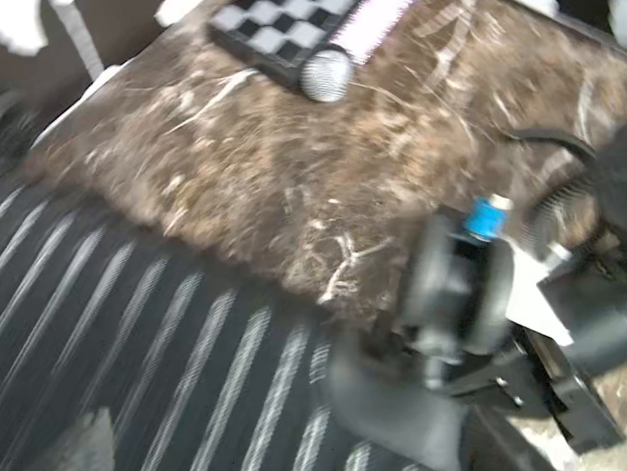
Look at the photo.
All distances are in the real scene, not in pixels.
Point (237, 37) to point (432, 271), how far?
~41.4 centimeters

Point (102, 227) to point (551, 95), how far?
~52.1 centimeters

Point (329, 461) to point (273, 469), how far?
~2.5 centimeters

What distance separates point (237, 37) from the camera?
~53.6 centimeters

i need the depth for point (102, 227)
~24.8 centimeters

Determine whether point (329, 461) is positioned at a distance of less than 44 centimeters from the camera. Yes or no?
yes

